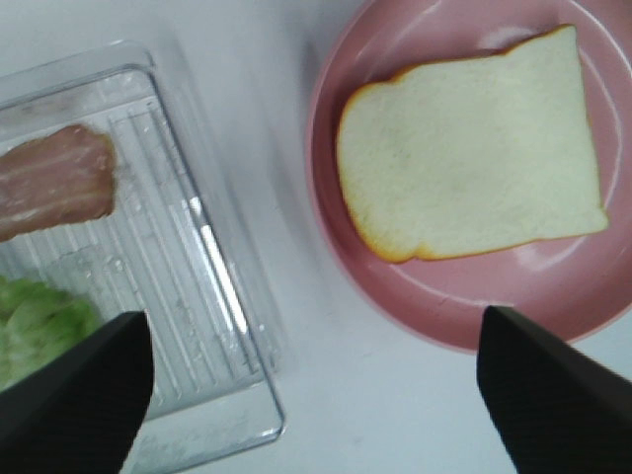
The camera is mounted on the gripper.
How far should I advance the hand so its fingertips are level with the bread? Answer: Roughly 5.4 inches ahead of the tips.
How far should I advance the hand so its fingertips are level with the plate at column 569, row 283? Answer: Roughly 5.6 inches ahead of the tips.
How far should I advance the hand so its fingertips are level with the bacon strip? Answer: Roughly 5.7 inches ahead of the tips.
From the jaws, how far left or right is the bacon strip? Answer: Probably 5.2 inches left.
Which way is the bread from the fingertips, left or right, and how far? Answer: Estimate: 3.1 inches right.
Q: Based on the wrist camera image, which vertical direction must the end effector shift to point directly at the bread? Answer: Go up.
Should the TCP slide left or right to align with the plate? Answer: Hmm, right.
